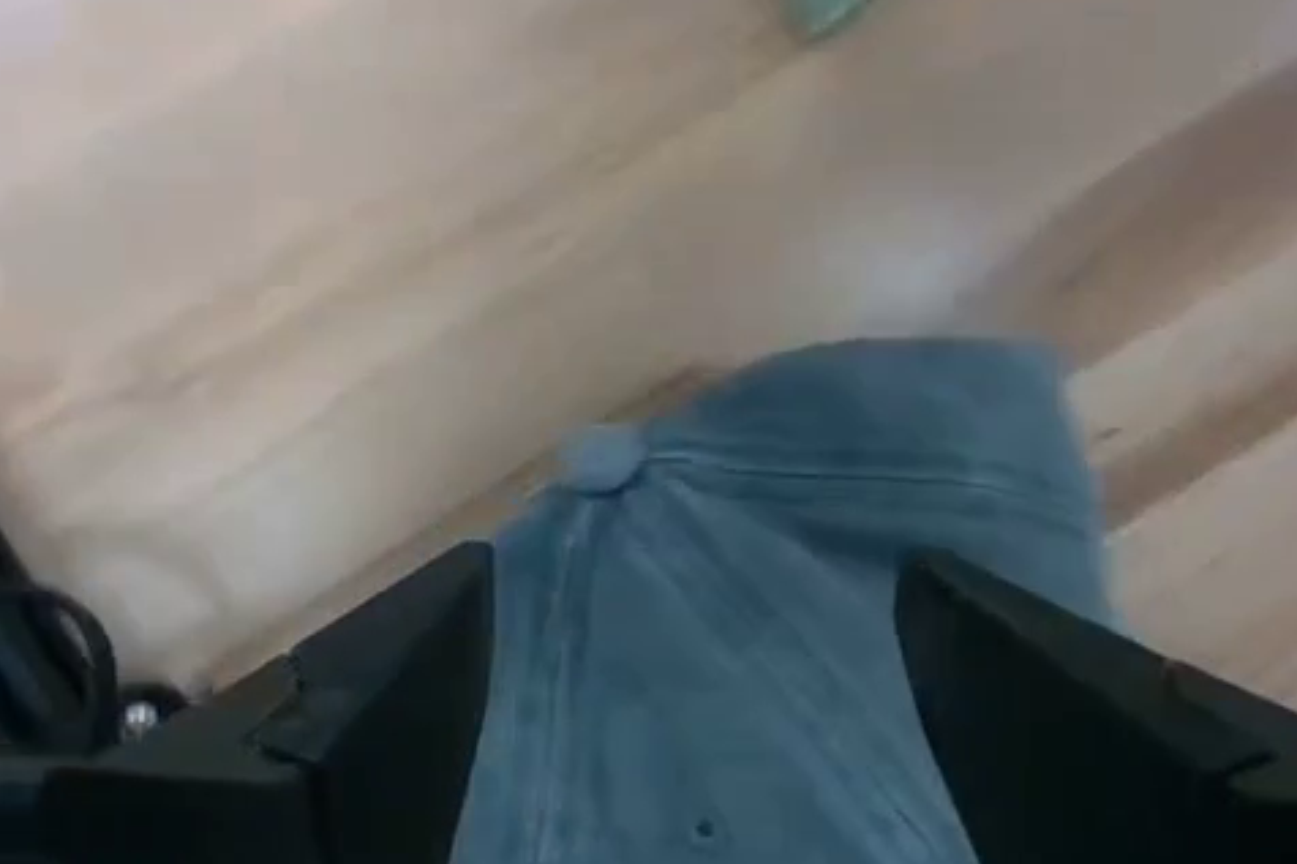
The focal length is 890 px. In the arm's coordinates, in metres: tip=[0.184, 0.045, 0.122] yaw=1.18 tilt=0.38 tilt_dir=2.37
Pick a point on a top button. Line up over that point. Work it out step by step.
Top button: pixel (608, 451)
Going straight down, the gripper lands at: (625, 542)
Error right in the image ~ -0.002 m
Error up in the image ~ 0.016 m
Image right, in the arm's axes = (cos(yaw), sin(yaw)) = (cos(1.18), sin(1.18)) = (0.381, 0.925)
Image up, in the arm's axes = (-sin(yaw), cos(yaw)) = (-0.925, 0.381)
Move = error right * image right + error up * image up = -0.002 * (0.381, 0.925) + 0.016 * (-0.925, 0.381) = (-0.016, 0.004) m
Goal = tip + move = (0.184, 0.045) + (-0.016, 0.004) = (0.168, 0.049) m
Distance to move = sqrt((-0.016)**2 + 0.004**2) = 0.016 m
Lined up before the move (within 0.02 m)? 0.016 < 0.02, so yes
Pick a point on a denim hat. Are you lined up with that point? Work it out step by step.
Denim hat: pixel (704, 778)
Going straight down, the gripper lands at: (625, 542)
Error right in the image ~ 0.013 m
Error up in the image ~ -0.041 m
Image right, in the arm's axes = (cos(yaw), sin(yaw)) = (cos(1.18), sin(1.18)) = (0.381, 0.925)
Image up, in the arm's axes = (-sin(yaw), cos(yaw)) = (-0.925, 0.381)
Move = error right * image right + error up * image up = 0.013 * (0.381, 0.925) + (-0.041) * (-0.925, 0.381) = (0.043, -0.004) m
Goal = tip + move = (0.184, 0.045) + (0.043, -0.004) = (0.227, 0.041) m
Distance to move = sqrt(0.043**2 + (-0.004)**2) = 0.043 m
Lined up (within 0.02 m)? 0.043 >= 0.02, so no
